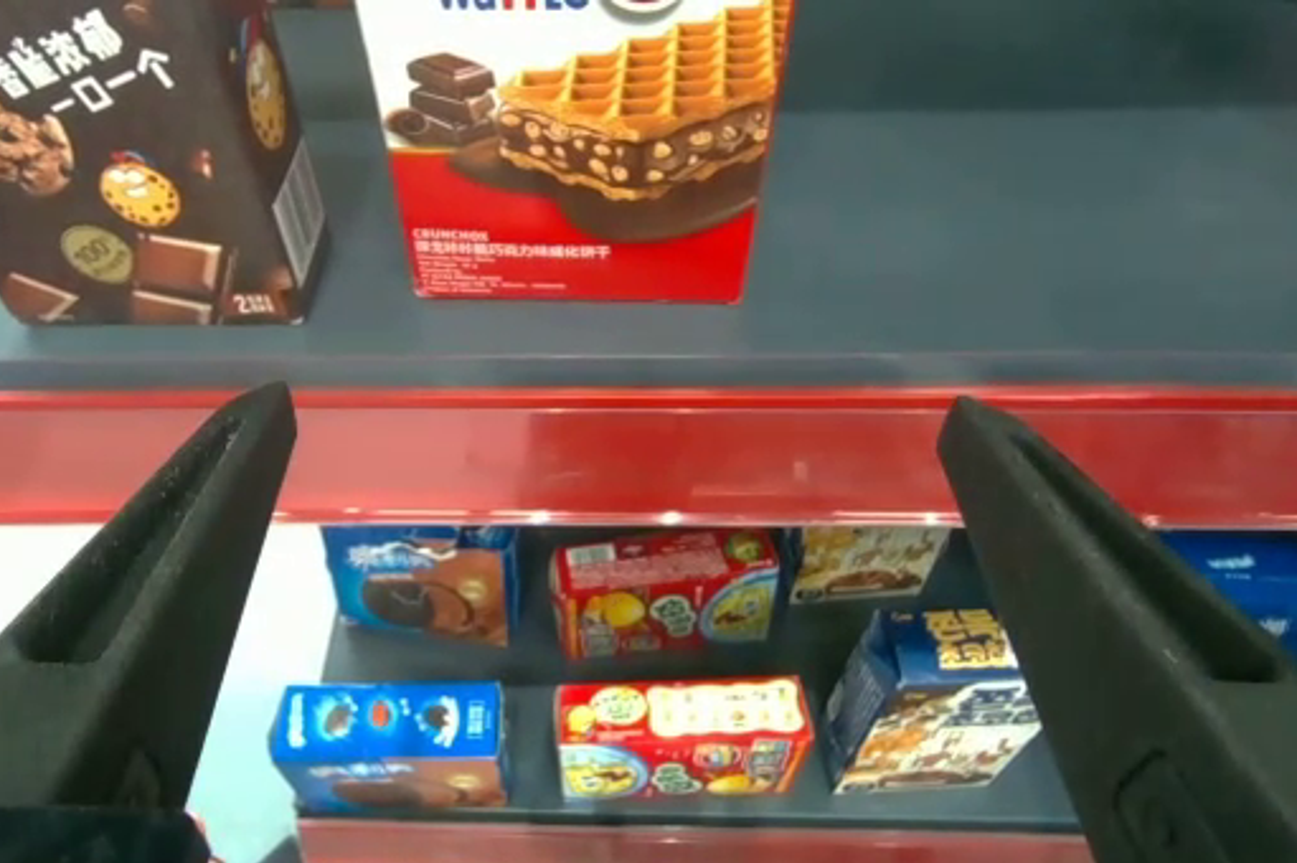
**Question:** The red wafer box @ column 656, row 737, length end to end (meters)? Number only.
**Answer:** 0.140

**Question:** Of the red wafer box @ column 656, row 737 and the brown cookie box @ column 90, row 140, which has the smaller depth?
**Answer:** brown cookie box

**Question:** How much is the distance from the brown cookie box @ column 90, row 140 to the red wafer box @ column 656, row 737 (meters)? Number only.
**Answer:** 0.386

